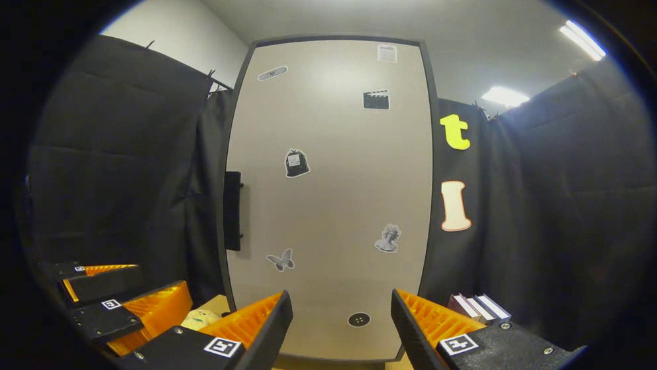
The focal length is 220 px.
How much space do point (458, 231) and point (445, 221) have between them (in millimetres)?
103

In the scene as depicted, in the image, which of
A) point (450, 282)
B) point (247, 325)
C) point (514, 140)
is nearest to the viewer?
point (247, 325)

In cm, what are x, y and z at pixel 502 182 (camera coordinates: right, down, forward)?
(78.0, -3.2, 72.2)

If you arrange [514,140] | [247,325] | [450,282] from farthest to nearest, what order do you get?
1. [450,282]
2. [514,140]
3. [247,325]

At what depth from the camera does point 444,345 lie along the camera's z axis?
53mm

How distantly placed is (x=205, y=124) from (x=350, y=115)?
807 millimetres

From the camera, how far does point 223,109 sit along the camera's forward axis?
834 mm

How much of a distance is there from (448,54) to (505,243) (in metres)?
2.15

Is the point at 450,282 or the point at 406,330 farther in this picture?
the point at 450,282

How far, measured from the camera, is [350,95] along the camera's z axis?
0.31 m

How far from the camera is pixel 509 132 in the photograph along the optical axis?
0.67 m

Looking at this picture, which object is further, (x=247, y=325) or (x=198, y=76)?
(x=198, y=76)

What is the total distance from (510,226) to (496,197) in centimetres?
18.5

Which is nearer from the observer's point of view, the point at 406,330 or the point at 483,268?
the point at 406,330

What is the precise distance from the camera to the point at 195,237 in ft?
2.49

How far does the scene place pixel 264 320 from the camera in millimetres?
93

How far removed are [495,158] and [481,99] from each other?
44.4 cm

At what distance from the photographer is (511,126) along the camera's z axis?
656 mm

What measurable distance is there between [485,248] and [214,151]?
132.6 cm

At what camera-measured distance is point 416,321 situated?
0.278 ft

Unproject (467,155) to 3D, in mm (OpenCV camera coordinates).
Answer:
(782, -204, 1004)

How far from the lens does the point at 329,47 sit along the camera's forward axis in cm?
31.0

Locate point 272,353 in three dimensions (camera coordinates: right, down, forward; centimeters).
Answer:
(-3.3, 10.2, 7.7)
